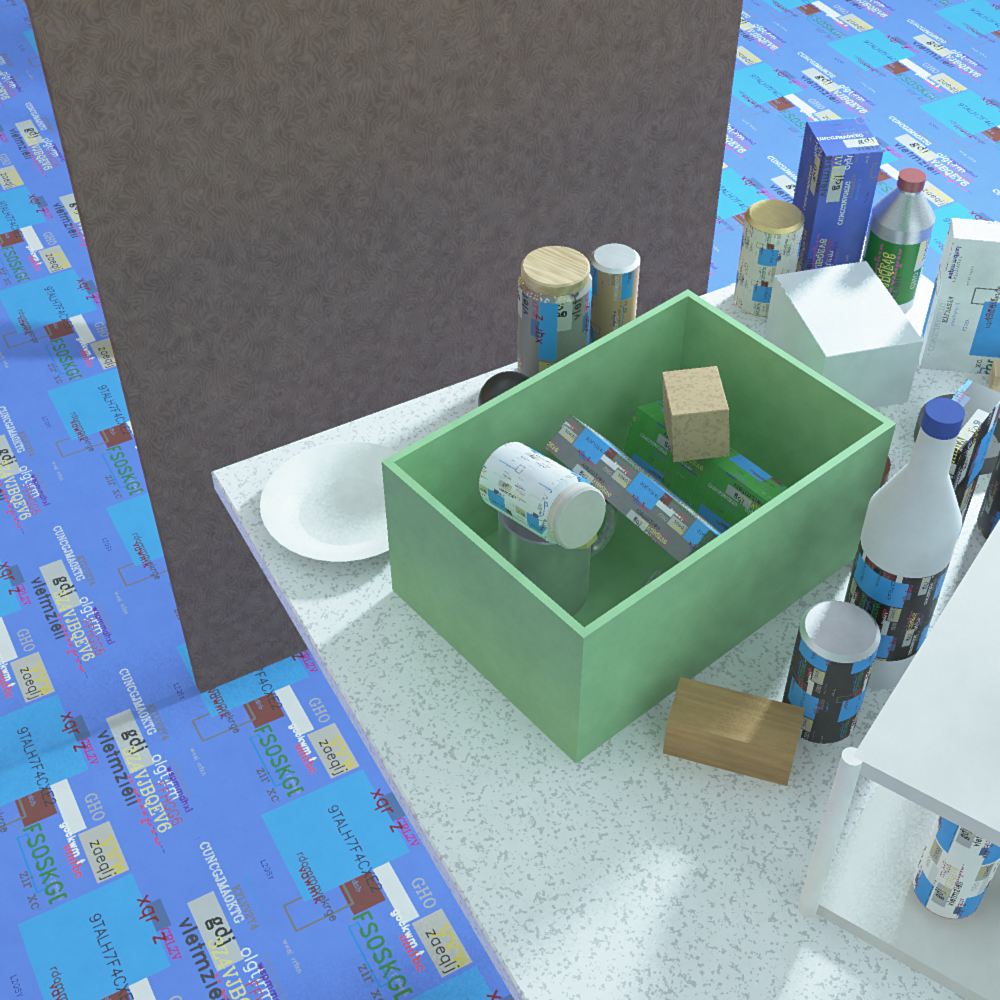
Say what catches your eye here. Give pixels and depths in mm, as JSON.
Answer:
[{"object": "box", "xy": [631, 489], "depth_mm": 1288}, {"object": "plate", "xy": [329, 502], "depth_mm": 1457}]

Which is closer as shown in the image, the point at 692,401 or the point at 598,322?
the point at 692,401

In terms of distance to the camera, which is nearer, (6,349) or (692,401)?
(692,401)

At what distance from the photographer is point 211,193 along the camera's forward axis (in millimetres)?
1662

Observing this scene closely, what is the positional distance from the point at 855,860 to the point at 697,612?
0.780 ft

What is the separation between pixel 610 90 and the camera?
1.858m

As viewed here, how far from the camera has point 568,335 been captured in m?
1.509

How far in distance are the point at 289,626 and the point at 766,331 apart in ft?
3.082

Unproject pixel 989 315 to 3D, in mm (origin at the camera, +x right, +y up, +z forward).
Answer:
(524, 198, 1544)

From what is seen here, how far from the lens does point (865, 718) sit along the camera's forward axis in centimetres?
127.2

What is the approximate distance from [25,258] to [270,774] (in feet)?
4.714

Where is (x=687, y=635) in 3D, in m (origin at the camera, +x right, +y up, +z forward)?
(0.162, -0.117, 1.244)

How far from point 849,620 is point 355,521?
504 mm

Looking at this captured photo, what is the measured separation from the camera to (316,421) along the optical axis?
197.3cm

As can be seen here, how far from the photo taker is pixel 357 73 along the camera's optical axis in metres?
1.656

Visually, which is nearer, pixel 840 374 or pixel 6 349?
pixel 840 374

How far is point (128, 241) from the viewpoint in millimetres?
1648

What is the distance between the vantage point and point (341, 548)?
1.408 m
